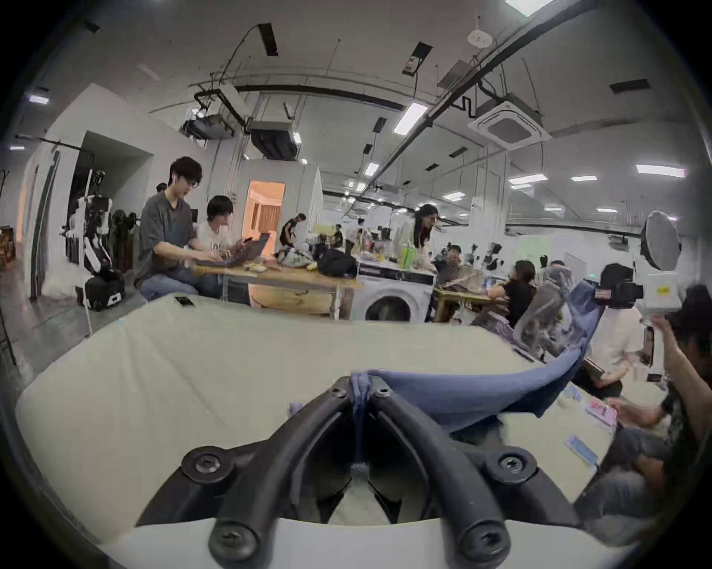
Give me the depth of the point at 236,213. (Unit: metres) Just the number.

5.359

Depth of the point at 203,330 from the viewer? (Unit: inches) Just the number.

25.5

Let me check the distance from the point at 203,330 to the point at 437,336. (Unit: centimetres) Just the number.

111.0

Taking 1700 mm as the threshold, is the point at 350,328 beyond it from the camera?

No

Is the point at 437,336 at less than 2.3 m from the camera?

Yes

